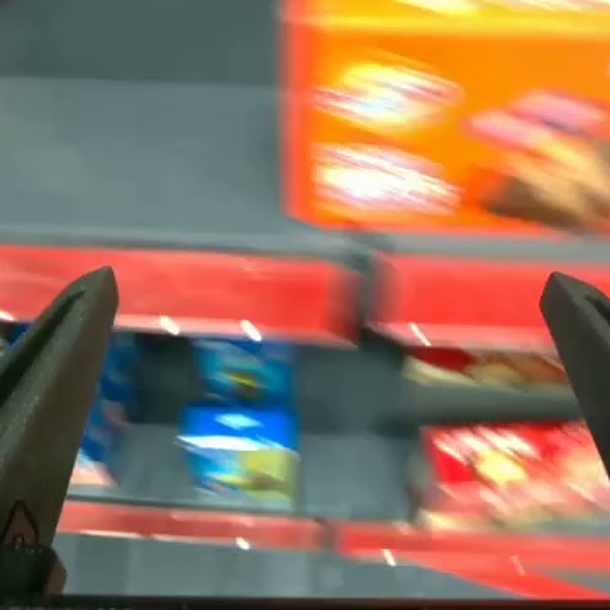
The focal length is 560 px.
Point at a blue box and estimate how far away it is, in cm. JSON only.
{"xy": [238, 441], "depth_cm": 53.2}
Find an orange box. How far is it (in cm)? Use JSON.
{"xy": [521, 117], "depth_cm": 23.9}
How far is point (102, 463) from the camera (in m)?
0.616
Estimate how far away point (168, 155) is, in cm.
32.9
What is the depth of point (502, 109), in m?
0.237
